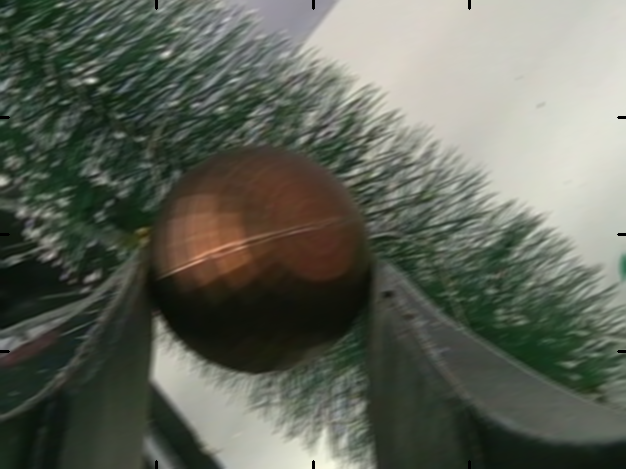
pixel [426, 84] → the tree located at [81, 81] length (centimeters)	44.1
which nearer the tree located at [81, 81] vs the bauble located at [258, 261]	bauble
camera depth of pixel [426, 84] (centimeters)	55.7
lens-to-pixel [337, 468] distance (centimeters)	43.9
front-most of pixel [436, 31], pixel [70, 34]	pixel [70, 34]
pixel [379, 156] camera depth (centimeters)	18.0
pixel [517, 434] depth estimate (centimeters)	5.9
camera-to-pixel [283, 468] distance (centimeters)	45.8
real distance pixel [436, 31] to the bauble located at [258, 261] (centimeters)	50.6
